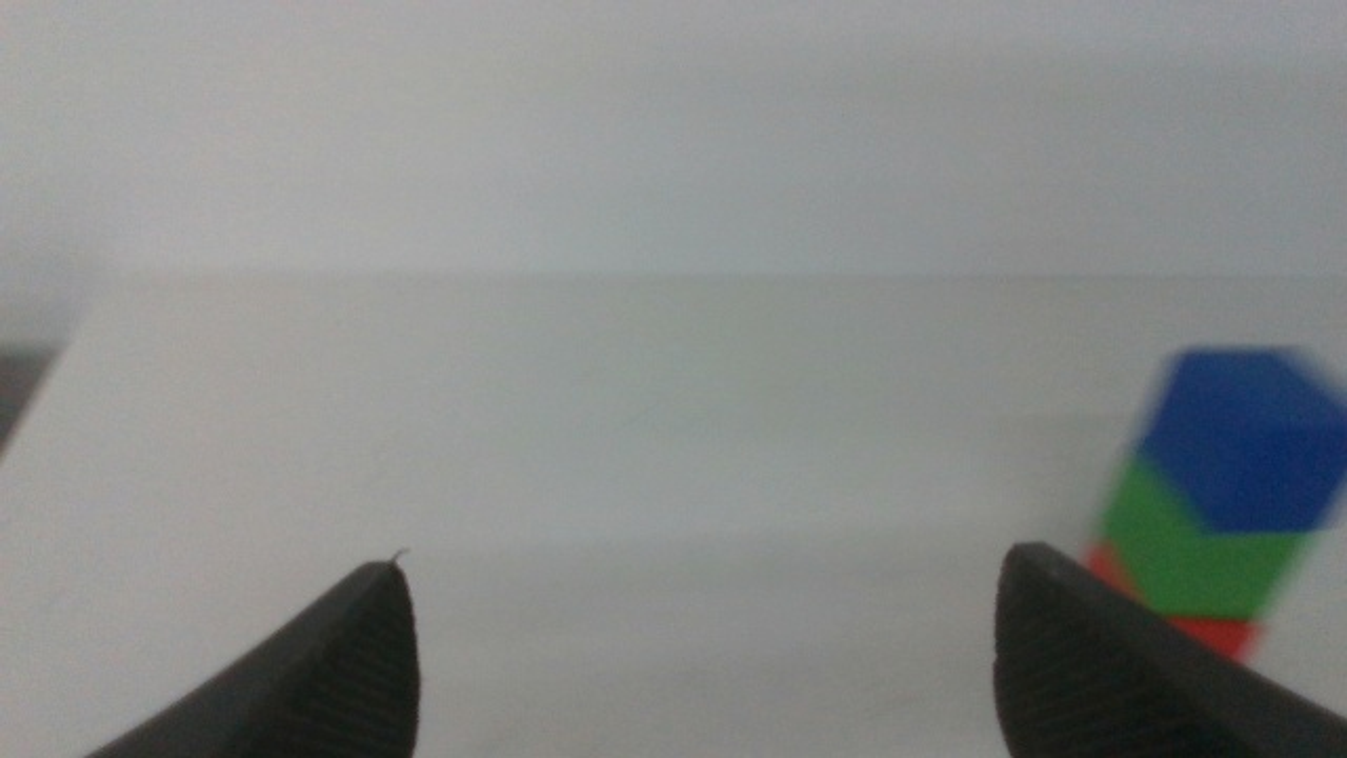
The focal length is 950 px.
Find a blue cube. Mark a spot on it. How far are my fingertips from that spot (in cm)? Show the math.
Where the fingertips would meet: at (713, 612), depth ≈ 11.9 cm
Blue cube: at (1247, 439), depth ≈ 32.6 cm
Forward = object depth − fingertip depth = 32.6 − 11.9 = 20.7 cm
Right of the fingertips ≈ 18.8 cm
Down from the fingertips ≈ -1.0 cm
Total distance = √(forward² + right² + down²) = √(20.7² + 18.8² + (-1.0)²) = 28.0 cm
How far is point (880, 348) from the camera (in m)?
0.617
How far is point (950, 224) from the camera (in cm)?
69.3
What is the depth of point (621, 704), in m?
0.375
